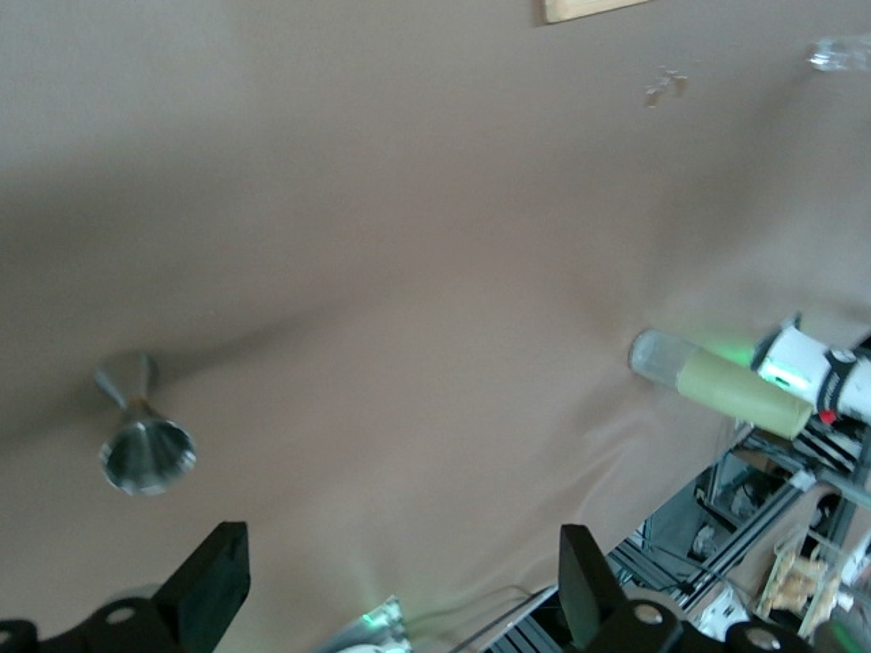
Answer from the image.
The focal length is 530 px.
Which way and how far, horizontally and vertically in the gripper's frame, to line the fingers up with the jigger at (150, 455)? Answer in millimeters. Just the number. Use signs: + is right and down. [-167, 26]
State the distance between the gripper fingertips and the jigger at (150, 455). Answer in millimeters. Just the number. 229
